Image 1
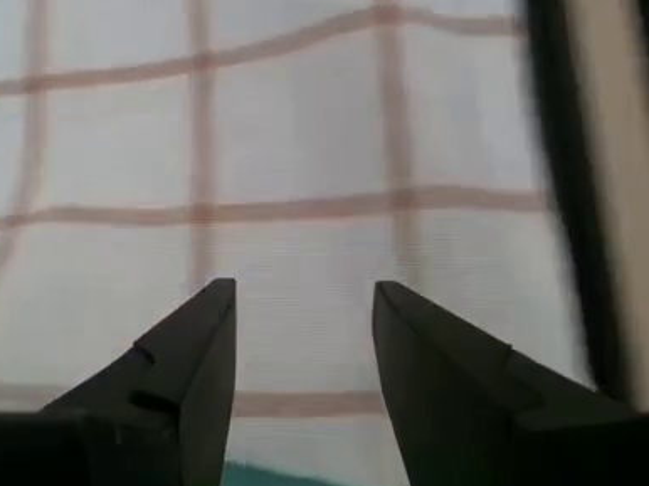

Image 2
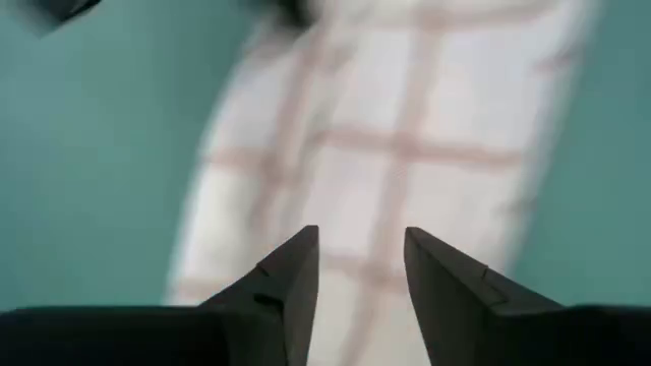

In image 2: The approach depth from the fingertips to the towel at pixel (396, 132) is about 8cm.
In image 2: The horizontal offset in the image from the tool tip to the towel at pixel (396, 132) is 3cm to the right.
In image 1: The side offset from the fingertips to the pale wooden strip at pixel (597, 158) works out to 9cm to the right.
